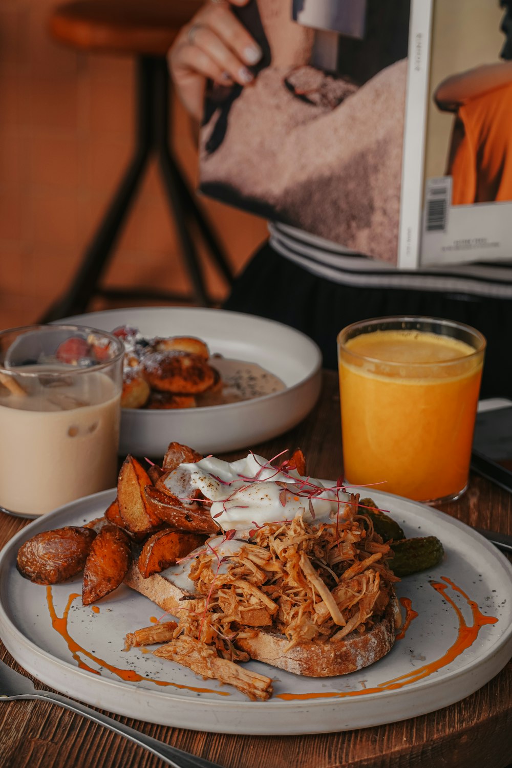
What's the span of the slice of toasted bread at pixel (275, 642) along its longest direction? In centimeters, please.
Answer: Probably 12.6 centimeters.
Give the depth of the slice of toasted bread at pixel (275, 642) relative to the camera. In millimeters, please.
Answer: Around 615 millimeters.
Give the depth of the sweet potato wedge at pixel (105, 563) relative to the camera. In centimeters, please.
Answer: Around 66.0 centimeters.
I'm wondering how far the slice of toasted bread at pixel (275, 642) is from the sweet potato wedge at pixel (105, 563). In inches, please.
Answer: I'd say 4.0 inches.
